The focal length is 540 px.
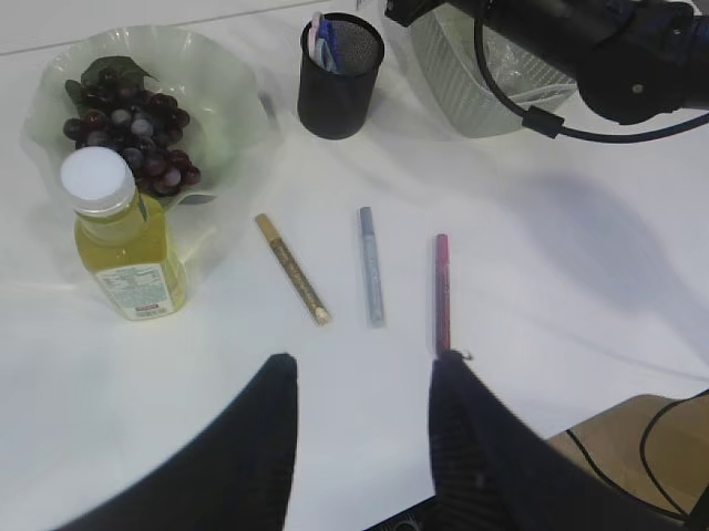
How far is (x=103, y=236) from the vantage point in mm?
364

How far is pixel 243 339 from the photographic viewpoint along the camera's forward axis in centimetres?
50.5

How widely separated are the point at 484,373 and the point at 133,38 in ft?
1.64

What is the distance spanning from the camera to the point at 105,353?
48.3cm

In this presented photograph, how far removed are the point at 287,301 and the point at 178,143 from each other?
0.704ft

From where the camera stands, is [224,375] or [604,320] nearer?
[224,375]

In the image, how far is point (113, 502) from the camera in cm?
6.7

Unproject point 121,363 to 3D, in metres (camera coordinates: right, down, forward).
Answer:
(-0.204, 0.102, 0.481)

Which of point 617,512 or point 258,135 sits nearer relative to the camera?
point 617,512

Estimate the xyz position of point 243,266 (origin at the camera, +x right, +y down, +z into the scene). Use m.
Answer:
(-0.109, 0.018, 0.536)

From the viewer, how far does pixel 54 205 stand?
53.2 centimetres

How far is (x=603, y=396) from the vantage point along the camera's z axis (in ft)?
1.76

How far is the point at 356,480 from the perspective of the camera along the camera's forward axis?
0.47 meters

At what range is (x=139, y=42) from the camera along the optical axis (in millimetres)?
584

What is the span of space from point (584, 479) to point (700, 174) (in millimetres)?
730

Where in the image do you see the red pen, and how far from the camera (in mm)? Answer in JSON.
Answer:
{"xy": [442, 291], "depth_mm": 544}

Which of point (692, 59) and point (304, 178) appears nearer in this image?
point (692, 59)

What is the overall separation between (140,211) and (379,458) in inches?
11.35
